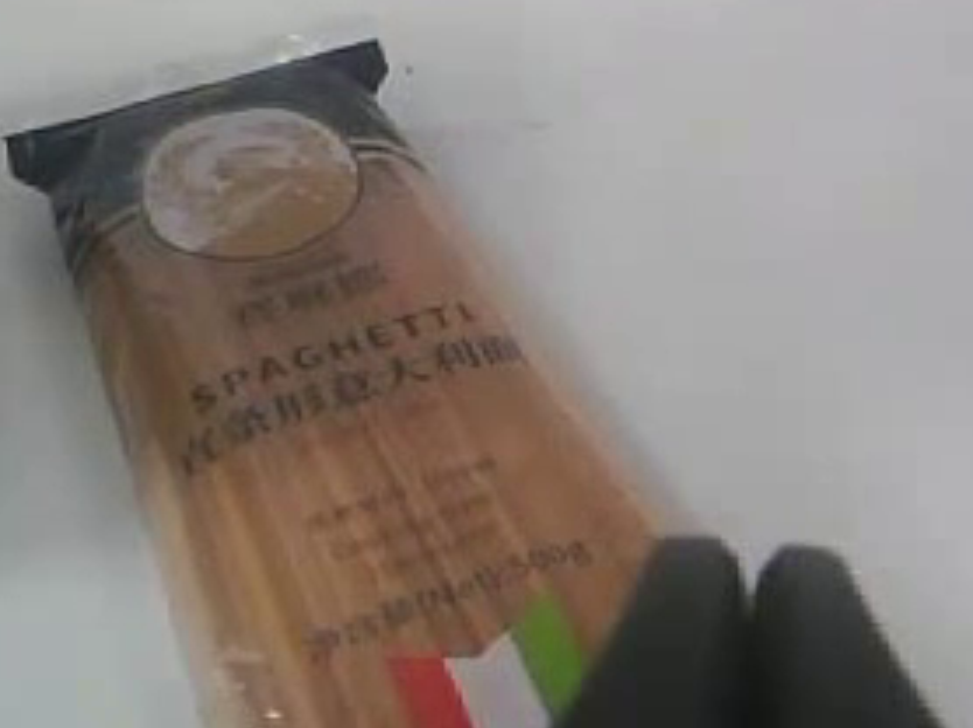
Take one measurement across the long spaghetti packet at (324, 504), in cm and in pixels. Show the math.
Actual size ≈ 8.6 cm
Edges: (161, 557), (584, 420)
Size in the image = √((584 − 161)² + (557 − 420)²) = 445 px
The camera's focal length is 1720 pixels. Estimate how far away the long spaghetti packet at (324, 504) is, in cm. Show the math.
Distance = focal length × actual size / size in the image = 1720 × 8.6 / 445 = 33.2 cm
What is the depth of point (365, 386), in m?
0.35
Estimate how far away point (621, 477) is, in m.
0.35
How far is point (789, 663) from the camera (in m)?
0.10
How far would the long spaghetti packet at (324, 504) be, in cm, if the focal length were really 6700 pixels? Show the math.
Distance = focal length × actual size / size in the image = 6700 × 8.6 / 445 = 129.5 cm
